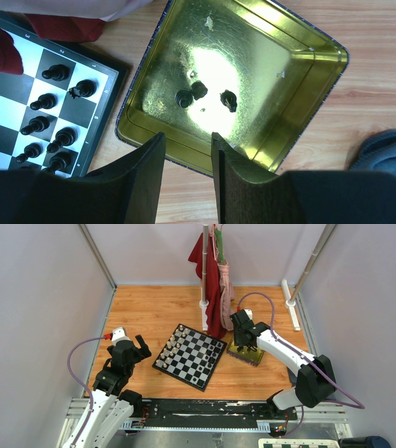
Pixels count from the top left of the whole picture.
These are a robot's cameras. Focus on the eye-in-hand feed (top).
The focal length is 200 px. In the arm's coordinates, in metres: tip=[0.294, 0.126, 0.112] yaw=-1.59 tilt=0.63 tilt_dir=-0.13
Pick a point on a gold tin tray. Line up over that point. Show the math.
Gold tin tray: at (290, 70)
Where the gripper would land: (185, 108)
Offset right in the picture ≈ 0.122 m
Offset up in the picture ≈ 0.044 m
Picture right, in the arm's axes = (cos(yaw), sin(yaw)) = (cos(-1.59), sin(-1.59)) = (-0.019, -1.000)
Picture up, in the arm's axes = (-sin(yaw), cos(yaw)) = (1.000, -0.019)
Move = offset right × picture right + offset up × picture up = 0.122 × (-0.019, -1.000) + 0.044 × (1.000, -0.019) = (0.042, -0.123) m
Target = tip + move = (0.294, 0.126) + (0.042, -0.123) = (0.336, 0.003) m
Distance to move = √(0.042² + (-0.123)²) = 0.130 m
Lined up before moving (within 0.02 m)? 0.130 ≥ 0.02, so no
